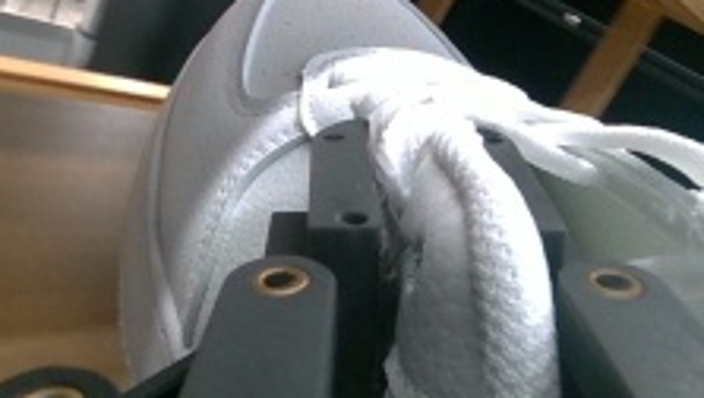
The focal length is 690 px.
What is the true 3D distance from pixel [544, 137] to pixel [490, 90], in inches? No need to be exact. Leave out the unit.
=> 1
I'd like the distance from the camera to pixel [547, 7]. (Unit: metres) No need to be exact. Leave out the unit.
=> 1.32
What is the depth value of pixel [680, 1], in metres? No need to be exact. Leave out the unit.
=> 0.34
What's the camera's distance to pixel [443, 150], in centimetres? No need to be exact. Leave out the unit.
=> 11
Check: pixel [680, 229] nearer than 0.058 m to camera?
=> No
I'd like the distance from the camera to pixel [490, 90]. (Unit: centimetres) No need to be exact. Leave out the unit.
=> 16
